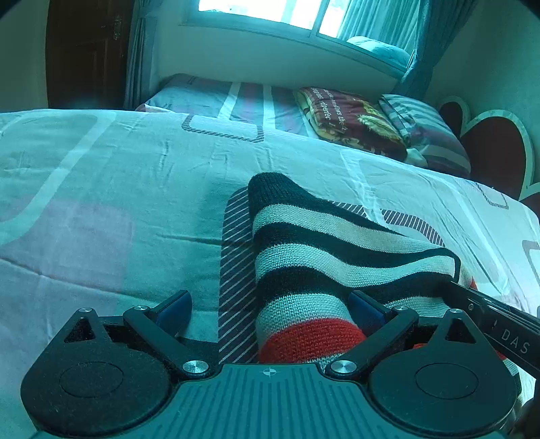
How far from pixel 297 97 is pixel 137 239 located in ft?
4.605

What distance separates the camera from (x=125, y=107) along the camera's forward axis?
124.0cm

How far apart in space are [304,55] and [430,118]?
882mm

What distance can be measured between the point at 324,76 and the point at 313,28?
360 mm

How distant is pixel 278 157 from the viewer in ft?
0.873

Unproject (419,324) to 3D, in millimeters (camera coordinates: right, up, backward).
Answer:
(60, -36, -86)

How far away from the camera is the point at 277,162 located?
0.260 meters

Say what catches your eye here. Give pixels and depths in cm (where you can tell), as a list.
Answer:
- striped knit (324,257)
- bed (101,189): 18.5 cm

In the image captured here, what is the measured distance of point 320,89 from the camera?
1.211m

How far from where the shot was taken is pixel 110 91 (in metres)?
1.235

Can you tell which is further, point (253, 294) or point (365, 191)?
point (365, 191)

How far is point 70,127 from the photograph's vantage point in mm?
230

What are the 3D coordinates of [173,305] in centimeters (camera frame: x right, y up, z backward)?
(-4.9, -3.5, -11.3)

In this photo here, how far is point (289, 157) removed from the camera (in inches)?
10.61

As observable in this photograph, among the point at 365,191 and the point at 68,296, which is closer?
the point at 68,296

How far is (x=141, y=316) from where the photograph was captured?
85 mm

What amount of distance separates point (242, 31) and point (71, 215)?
1.603m

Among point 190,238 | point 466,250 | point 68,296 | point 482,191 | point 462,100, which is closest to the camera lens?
point 68,296
